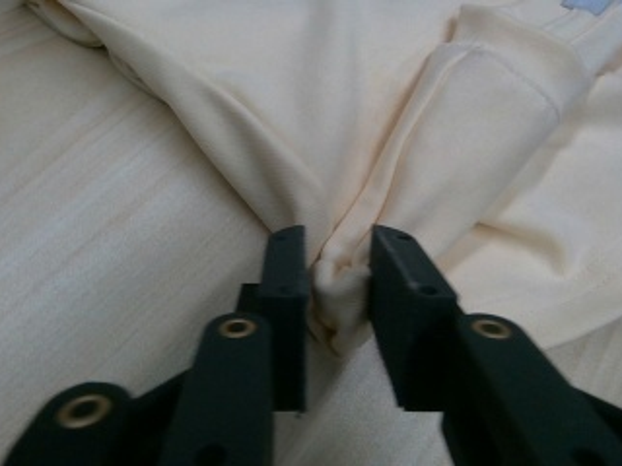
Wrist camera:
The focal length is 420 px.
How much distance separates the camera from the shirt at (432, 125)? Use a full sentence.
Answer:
From the viewpoint of this photo, the shirt at (432, 125) is 12.8 centimetres away.
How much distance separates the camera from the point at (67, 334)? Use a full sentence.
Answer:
From the viewpoint of this photo, the point at (67, 334) is 10.7 centimetres away.
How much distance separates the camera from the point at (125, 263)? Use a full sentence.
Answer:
From the viewpoint of this photo, the point at (125, 263) is 11.7 centimetres away.
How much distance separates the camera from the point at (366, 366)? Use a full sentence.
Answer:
From the viewpoint of this photo, the point at (366, 366) is 10.6 centimetres away.
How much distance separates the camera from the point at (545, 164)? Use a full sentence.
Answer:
From the viewpoint of this photo, the point at (545, 164) is 15.0 centimetres away.
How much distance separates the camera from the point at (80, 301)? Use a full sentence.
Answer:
From the viewpoint of this photo, the point at (80, 301) is 11.1 centimetres away.
